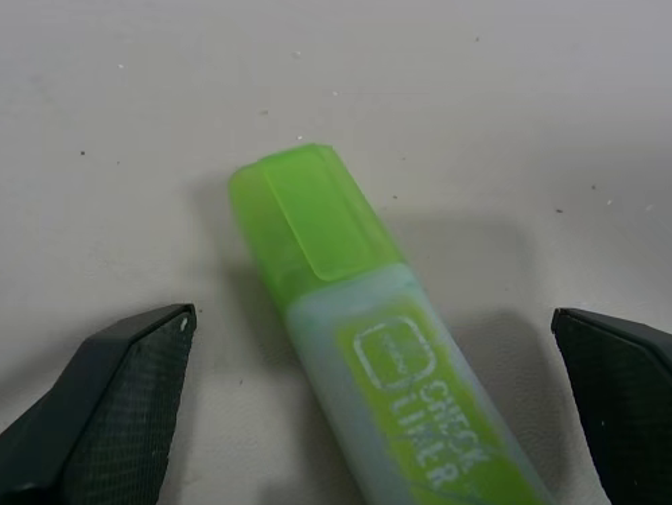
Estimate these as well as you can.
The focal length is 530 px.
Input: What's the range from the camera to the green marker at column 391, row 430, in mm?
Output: That's 75mm.
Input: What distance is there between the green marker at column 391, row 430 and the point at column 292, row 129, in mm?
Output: Around 80mm.
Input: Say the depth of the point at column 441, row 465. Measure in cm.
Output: Around 7.3cm.
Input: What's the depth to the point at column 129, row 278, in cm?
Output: Looks like 10.8cm.
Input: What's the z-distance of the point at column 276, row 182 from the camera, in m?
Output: Its depth is about 0.101m.
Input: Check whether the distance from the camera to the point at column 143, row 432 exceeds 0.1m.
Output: No
